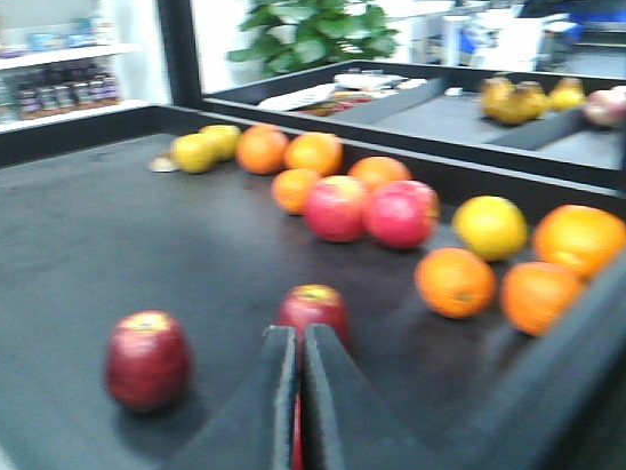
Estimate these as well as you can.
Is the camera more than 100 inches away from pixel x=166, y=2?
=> No.
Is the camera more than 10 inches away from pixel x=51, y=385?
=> Yes.
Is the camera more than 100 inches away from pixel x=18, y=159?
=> No.
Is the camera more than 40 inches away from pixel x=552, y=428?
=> No.
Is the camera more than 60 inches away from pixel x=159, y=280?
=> No.
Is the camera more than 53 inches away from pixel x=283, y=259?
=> No.
